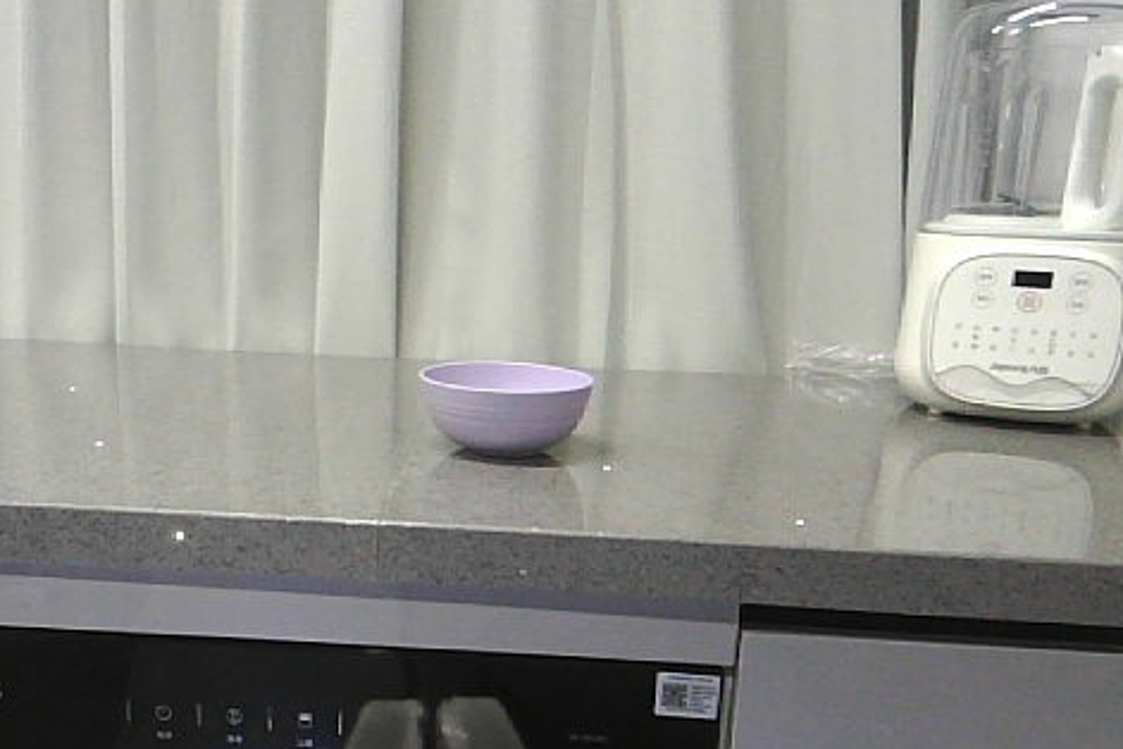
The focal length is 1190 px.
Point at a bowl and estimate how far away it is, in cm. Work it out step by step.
Location: (497, 409)
Endpoints: (430, 409), (585, 409)
Size in the image = 585 - 430 = 155 px
Real size: about 11.4 cm
Distance = focal length * real size / size in the image = 1190 * 11.4 / 155 = 87.5 cm
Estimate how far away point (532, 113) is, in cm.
127.3
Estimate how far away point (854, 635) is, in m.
0.734
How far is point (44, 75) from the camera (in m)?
1.288
